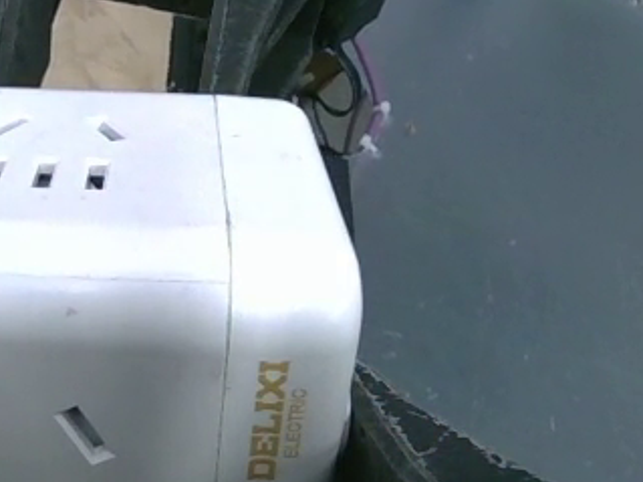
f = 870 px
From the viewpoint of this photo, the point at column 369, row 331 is 50.4 centimetres away.
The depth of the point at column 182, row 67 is 52.9 centimetres.
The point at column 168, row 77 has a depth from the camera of 52.3 centimetres.
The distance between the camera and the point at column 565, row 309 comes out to 60.8 centimetres.
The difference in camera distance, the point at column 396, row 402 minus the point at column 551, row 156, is -58.1 centimetres.
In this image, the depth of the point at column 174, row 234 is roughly 9.3 centimetres.
